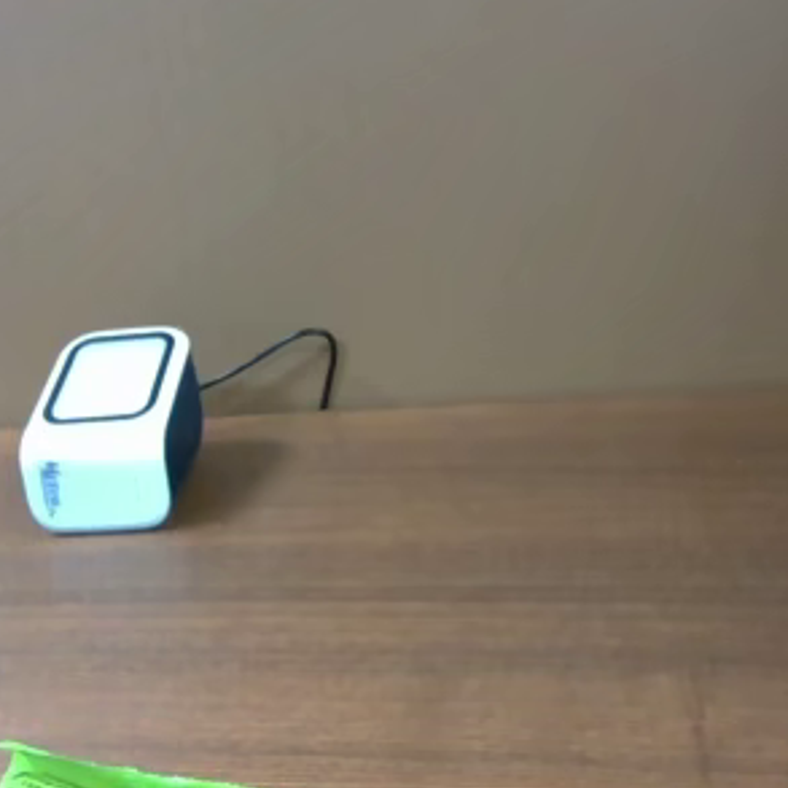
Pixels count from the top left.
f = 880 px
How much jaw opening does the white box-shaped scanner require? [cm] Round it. roughly 10 centimeters
